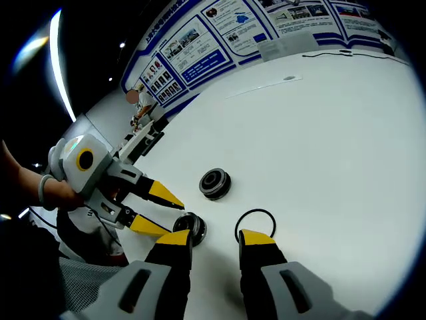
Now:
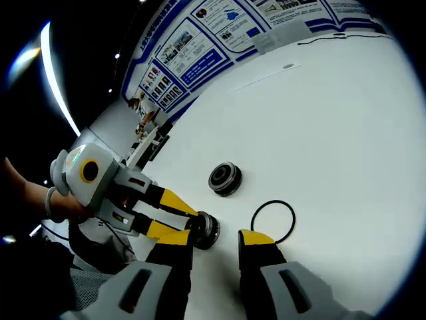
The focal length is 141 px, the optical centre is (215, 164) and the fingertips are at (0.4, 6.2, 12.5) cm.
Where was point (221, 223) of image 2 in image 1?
[208, 224]
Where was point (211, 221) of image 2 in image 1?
[199, 222]
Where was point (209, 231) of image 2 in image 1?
[197, 231]
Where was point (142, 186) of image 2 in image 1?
[133, 177]
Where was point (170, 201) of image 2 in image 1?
[158, 192]
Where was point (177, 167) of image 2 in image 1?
[169, 166]
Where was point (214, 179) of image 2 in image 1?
[205, 183]
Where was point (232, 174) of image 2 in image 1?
[222, 180]
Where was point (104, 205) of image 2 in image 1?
[94, 194]
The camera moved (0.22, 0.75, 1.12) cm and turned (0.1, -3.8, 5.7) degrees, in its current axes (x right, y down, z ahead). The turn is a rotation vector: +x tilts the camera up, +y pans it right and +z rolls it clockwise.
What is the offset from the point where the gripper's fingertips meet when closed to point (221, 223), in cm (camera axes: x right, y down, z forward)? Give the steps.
In image 1: (208, 224)
Lens distortion: small
With the camera's turn undone = (208, 224) rotated by (-0.1, 3.8, -5.7) degrees = (223, 224)
Parallax in x = 223 − 221 = 2 px, too small to triangulate
Estimated depth ≈ 15.1 cm
Right of the camera ≈ 0.6 cm
Down from the camera ≈ 6.6 cm
From the fingertips = (right, down, depth) − fingertips = (0.6, 6.6, 15.1) − (0.4, 6.2, 12.5) = (0.2, 0.4, 2.6) cm
If I closed now, would that point be between the fingertips? no
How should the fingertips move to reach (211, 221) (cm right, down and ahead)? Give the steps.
In image 1: (199, 222)
Lens distortion: small
With the camera's turn undone = (199, 222) rotated by (-0.1, 3.8, -5.7) degrees = (214, 223)
Parallax in x = 214 − 211 = 3 px, too small to triangulate
Estimated depth ≈ 14.2 cm
Right of the camera ≈ -0.5 cm
Down from the camera ≈ 6.0 cm
From the fingertips = (right, down, depth) − fingertips = (-0.5, 6.0, 14.2) − (0.4, 6.2, 12.5) = (-0.9, -0.2, 1.7) cm
If I closed now, would that point be between the fingertips? no
